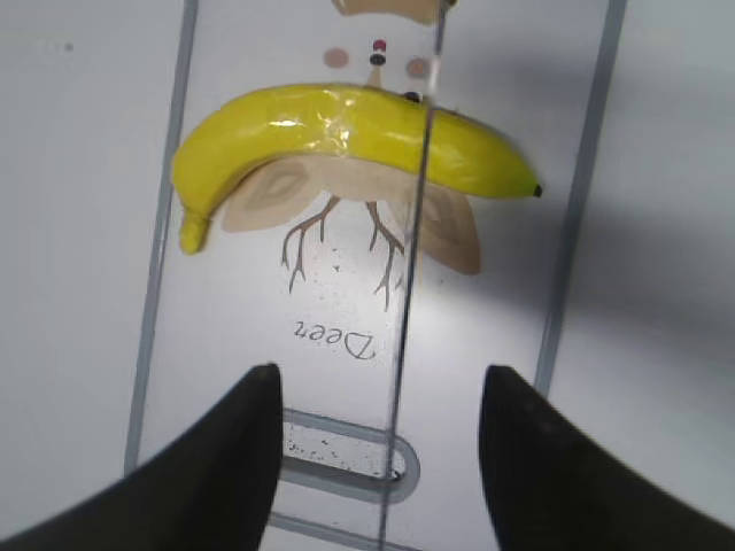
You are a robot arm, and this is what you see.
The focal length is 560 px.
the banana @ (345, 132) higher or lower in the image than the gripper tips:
higher
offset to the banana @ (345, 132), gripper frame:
1.5 cm left / 3.6 cm up / 16.7 cm forward
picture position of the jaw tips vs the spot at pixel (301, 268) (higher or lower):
lower
